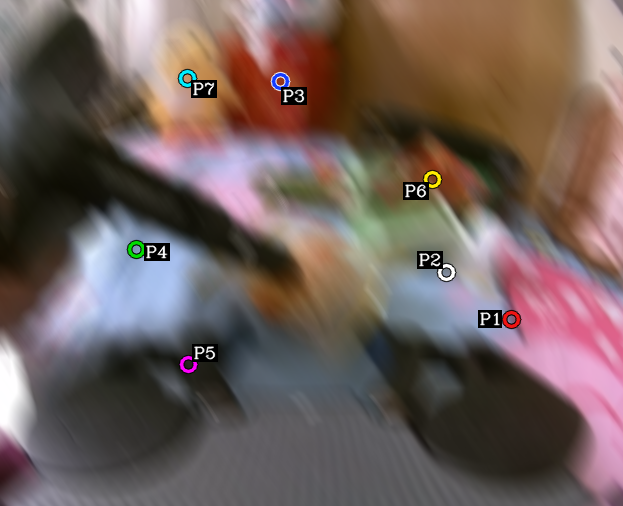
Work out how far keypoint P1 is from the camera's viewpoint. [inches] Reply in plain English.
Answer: Keypoint P1 lies at roughly 6.4 inches from the camera.
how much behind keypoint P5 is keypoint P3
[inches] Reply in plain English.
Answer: The depth of keypoint P3 minus the depth of keypoint P5 comes out to 14.3 inches.
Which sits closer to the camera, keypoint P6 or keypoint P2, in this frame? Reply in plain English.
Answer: Of keypoint P6 and keypoint P2, the shallower in depth is keypoint P2.
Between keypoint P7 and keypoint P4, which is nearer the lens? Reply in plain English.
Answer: Of the two, keypoint P4 and keypoint P7, the one nearest the camera is keypoint P4.
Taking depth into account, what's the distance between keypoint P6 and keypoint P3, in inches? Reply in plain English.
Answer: Taking depth into account, keypoint P6 and keypoint P3 are 13.1 inches apart.
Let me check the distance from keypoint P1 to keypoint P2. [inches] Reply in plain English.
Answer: Measured point to point, keypoint P1 and keypoint P2 are 2.5 inches apart.
